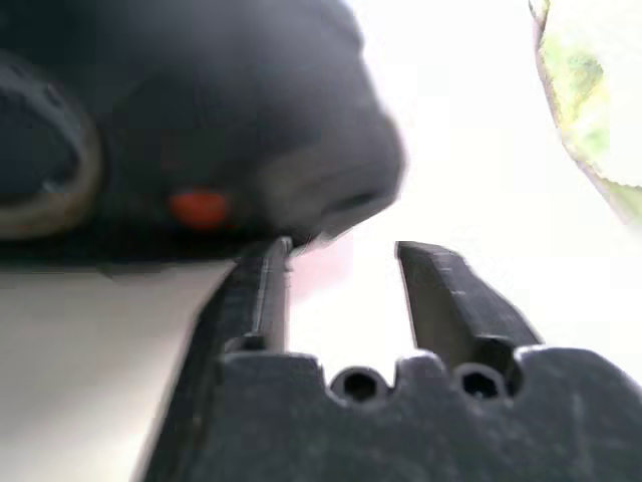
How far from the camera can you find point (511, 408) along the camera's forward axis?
0.053 meters

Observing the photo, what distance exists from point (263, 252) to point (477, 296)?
4.9 cm

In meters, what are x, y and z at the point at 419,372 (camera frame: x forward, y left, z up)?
(0.059, -0.015, -0.020)

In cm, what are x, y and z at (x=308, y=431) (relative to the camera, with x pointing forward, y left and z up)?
(5.1, 0.1, -2.5)

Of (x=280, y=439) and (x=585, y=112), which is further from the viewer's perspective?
(x=585, y=112)

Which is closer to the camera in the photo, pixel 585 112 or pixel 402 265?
pixel 402 265

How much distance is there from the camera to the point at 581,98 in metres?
0.368

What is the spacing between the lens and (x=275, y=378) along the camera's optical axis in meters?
0.058

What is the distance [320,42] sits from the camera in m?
0.115

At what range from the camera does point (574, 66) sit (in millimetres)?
375

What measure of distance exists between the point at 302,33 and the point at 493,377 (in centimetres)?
10.0

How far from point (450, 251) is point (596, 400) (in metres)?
0.042

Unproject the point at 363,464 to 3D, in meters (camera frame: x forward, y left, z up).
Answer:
(0.047, -0.006, -0.027)

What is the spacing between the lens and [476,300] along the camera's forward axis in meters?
0.074

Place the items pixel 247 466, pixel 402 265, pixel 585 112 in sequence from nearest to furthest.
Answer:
pixel 247 466 → pixel 402 265 → pixel 585 112

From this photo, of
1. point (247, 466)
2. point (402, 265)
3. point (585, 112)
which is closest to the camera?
point (247, 466)

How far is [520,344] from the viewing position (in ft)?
0.216

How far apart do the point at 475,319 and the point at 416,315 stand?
2.4 cm

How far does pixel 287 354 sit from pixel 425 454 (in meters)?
0.024

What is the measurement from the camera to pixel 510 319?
70mm

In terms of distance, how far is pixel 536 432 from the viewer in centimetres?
5.0

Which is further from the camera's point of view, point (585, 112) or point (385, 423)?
point (585, 112)
